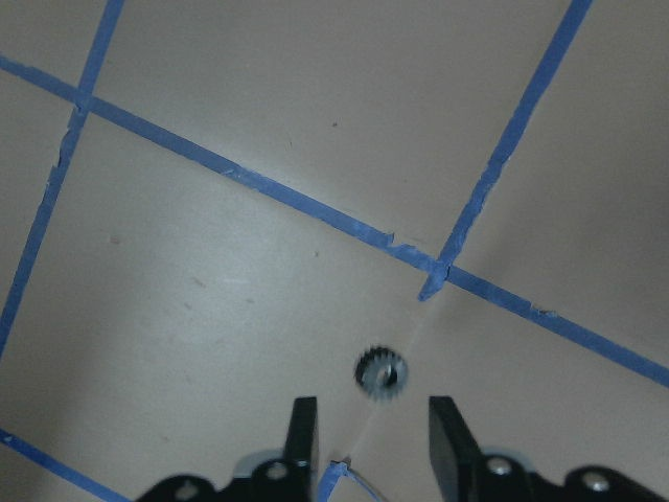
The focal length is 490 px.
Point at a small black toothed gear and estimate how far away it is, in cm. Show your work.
Position in the image: (382, 371)
Edge pixels: (363, 355), (399, 391)
Size in pixels = sqrt((399 - 363)^2 + (391 - 355)^2) = 51 px
Physical size ≈ 3.1 cm
Distance from the camera = focal length * physical size / size in pixels = 490 * 3.1 / 51 = 29.8 cm
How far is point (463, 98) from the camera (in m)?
0.27
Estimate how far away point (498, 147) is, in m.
0.27
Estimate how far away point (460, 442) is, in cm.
12.5
